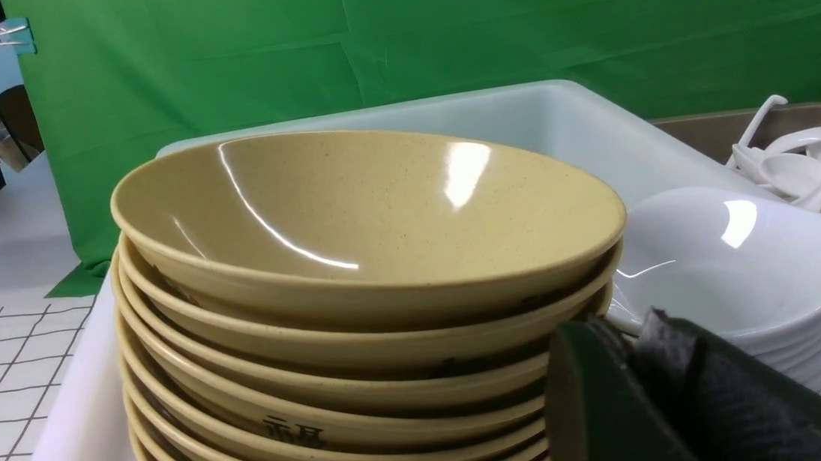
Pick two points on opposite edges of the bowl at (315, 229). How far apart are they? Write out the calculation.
Actual size ≈ 17.8 cm
Opposite edges: (123, 231), (621, 231)
Apparent size = 621 - 123 = 498 px
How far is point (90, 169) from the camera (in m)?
0.679
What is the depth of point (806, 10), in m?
0.631
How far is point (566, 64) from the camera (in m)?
0.646
